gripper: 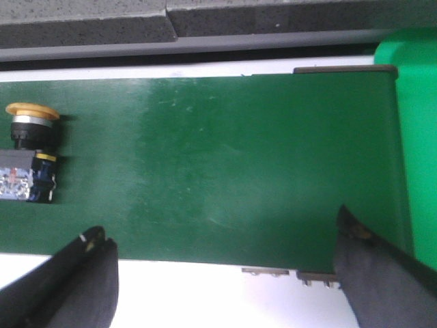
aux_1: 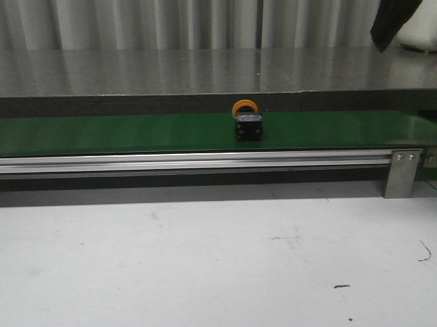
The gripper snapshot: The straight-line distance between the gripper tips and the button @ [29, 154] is 201 mm.
